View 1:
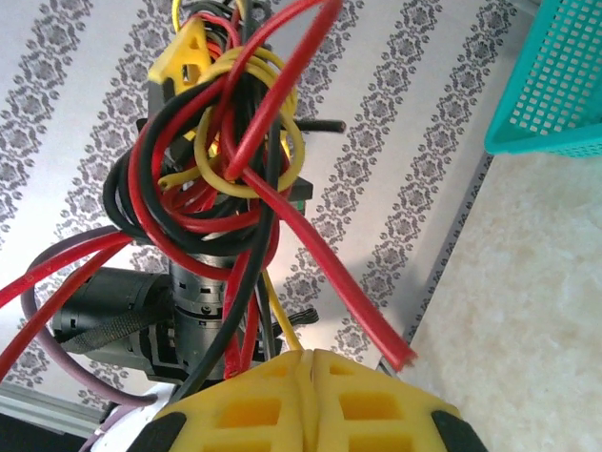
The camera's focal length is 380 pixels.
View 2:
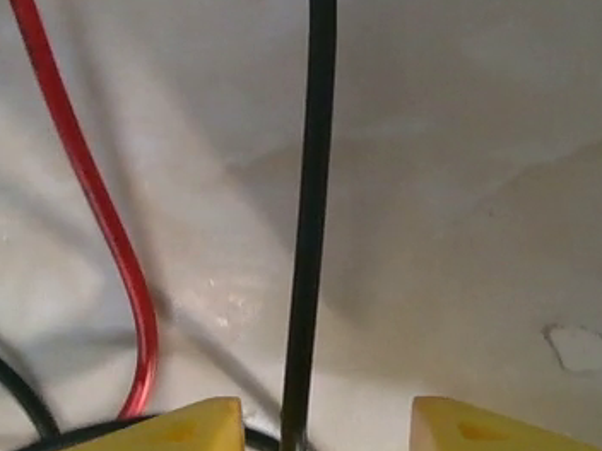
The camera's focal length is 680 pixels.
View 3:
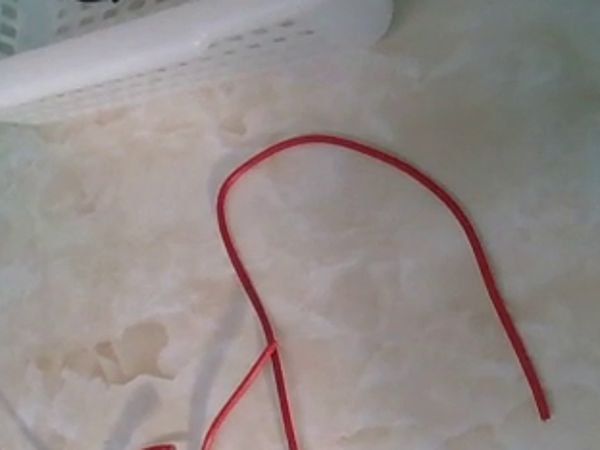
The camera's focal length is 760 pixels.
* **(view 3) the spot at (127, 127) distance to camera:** 14.3 in
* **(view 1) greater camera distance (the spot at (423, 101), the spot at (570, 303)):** the spot at (423, 101)
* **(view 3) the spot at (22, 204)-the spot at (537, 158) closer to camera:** the spot at (537, 158)
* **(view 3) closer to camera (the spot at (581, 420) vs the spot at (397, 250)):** the spot at (581, 420)
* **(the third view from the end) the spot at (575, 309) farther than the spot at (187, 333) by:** 6.4 in
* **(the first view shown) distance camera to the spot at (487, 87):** 27.7 in
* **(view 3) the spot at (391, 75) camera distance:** 12.2 in
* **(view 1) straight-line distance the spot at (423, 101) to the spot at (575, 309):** 17.5 in
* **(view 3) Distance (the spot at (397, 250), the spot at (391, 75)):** 2.8 in
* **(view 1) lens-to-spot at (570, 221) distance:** 17.1 in
